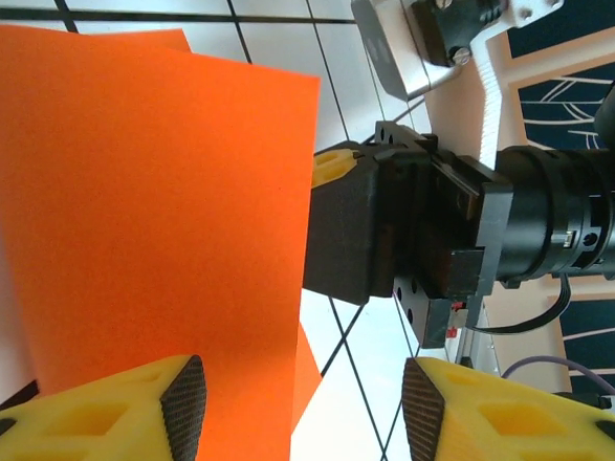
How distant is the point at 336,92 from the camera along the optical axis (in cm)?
31.5

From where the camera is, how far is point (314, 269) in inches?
6.56

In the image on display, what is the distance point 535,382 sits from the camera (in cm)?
74.9

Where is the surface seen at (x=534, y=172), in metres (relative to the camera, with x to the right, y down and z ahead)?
(0.093, -0.024, 0.171)

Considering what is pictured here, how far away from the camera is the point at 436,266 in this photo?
0.497 feet

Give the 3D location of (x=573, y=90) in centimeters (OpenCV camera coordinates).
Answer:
(36.3, -19.1, 56.7)

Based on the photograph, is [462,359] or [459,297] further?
[462,359]

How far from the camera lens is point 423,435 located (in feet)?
0.267

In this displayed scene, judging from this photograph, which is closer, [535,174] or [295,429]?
[535,174]

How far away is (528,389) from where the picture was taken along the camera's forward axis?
0.074 metres

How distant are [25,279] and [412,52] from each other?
0.139 meters

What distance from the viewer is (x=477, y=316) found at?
15.7 cm

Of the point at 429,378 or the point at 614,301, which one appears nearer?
the point at 429,378

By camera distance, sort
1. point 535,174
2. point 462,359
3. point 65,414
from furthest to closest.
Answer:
point 462,359 > point 535,174 > point 65,414

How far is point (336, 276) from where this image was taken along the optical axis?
0.168m

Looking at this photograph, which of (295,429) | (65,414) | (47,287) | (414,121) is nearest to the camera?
(65,414)

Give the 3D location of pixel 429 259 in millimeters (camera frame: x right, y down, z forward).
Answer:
(45, 11, 156)

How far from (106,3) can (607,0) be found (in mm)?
616

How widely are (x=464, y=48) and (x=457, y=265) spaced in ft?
0.236

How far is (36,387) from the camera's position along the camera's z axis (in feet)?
0.373

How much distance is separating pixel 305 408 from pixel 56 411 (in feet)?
0.576

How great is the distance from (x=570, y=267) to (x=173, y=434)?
0.577 feet

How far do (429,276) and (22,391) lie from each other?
135mm
